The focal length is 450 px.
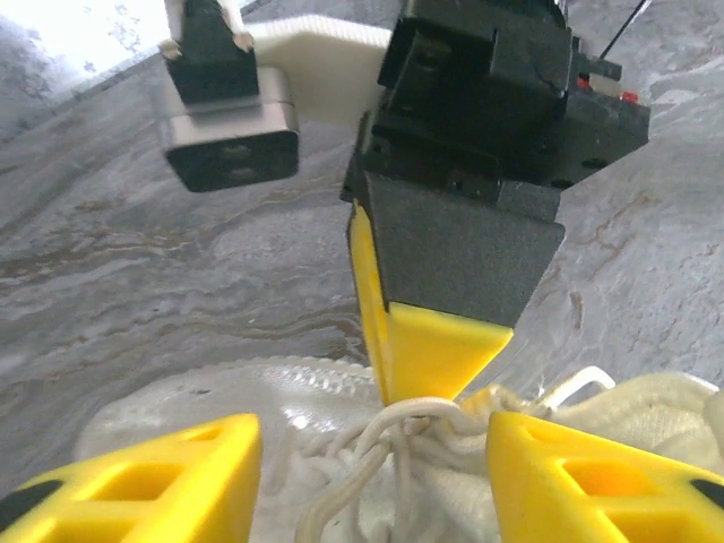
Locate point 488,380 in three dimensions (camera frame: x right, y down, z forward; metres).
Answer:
(0.058, 0.052, 0.213)

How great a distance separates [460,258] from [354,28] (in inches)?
2.87

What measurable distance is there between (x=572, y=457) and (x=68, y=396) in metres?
0.25

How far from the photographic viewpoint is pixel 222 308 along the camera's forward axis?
0.26m

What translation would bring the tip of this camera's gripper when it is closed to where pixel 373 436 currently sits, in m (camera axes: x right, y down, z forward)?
(0.001, 0.015, 0.042)

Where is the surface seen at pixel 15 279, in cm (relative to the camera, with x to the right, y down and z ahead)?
(-23.6, 0.5, 29.4)

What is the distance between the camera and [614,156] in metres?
0.12

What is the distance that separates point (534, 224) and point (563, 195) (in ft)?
0.62

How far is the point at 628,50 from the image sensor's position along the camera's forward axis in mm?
405

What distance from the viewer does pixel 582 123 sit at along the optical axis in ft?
0.35

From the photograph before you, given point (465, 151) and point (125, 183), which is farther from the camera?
point (125, 183)

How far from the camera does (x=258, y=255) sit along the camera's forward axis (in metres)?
0.28

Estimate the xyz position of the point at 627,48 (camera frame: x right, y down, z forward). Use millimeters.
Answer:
(241, -208, 407)

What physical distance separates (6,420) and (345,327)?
0.594 ft

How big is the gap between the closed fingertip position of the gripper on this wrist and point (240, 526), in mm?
30

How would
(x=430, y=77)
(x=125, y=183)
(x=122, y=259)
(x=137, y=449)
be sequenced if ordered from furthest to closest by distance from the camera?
(x=125, y=183)
(x=122, y=259)
(x=430, y=77)
(x=137, y=449)

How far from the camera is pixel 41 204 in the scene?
34.7cm

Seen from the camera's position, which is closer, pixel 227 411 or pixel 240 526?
pixel 240 526

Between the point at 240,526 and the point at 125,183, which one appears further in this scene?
the point at 125,183

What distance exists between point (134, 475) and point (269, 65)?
0.370 feet

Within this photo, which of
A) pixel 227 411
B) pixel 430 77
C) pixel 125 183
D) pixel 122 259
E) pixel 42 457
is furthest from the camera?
pixel 125 183

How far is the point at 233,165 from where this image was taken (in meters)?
0.14

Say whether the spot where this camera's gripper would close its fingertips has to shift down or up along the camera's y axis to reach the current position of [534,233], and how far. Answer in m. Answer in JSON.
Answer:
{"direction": "up", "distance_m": 0.046}

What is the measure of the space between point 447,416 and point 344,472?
0.131 ft

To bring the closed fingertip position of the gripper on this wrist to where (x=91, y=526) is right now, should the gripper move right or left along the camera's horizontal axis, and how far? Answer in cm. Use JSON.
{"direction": "left", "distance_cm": 3.9}

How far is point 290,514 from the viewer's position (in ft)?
0.48

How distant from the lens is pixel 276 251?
0.934ft
